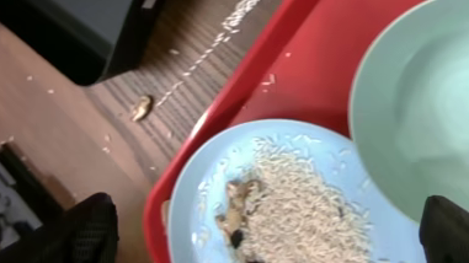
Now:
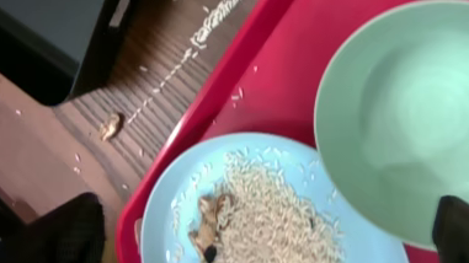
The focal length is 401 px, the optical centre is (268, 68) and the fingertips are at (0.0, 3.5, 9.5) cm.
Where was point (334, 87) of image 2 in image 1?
[370, 76]
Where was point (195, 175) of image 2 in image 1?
[223, 159]
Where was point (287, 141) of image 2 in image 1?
[318, 130]
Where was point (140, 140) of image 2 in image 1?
[170, 123]
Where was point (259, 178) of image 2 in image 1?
[288, 165]
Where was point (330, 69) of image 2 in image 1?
[367, 58]
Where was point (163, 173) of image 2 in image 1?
[191, 157]
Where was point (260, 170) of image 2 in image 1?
[289, 157]
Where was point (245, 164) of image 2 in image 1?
[274, 150]
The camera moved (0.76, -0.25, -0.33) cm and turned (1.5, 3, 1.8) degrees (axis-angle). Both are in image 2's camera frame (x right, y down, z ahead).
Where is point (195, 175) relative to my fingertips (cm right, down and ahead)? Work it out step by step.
Same point in image 1: (223, 159)
Lens distortion: small
Corrected for the turn = (223, 159) rotated by (-1.5, -3, -1.8) degrees = (204, 173)
Parallax in x = 204 - 195 = 9 px, too small to triangulate
Estimated depth ~ 28.0 cm
Right of the camera = (x - centre x) * depth / focal length = (195 - 268) * 28.0 / 401 = -5.1 cm
Down from the camera = (y - centre y) * depth / focal length = (175 - 68) * 28.0 / 401 = 7.5 cm
Offset = (right, down, depth) - fingertips = (-5.1, 7.5, 28.0) - (0.0, 3.5, 9.5) = (-5.1, 4.0, 18.5) cm
If I closed now, would that point be between the fingertips? no
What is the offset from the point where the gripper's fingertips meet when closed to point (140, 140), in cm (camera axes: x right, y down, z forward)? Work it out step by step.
Same point in image 1: (170, 123)
Lens distortion: small
Corrected for the turn = (170, 123) rotated by (-1.5, -3, -1.8) degrees = (149, 138)
Parallax in x = 149 - 140 = 9 px, too small to triangulate
Estimated depth ~ 30.9 cm
Right of the camera = (x - centre x) * depth / focal length = (140 - 268) * 30.9 / 401 = -9.9 cm
Down from the camera = (y - centre y) * depth / focal length = (140 - 68) * 30.9 / 401 = 5.5 cm
Offset = (right, down, depth) - fingertips = (-9.9, 5.5, 30.9) - (0.0, 3.5, 9.5) = (-9.9, 2.0, 21.4) cm
If I closed now, would that point be between the fingertips? no
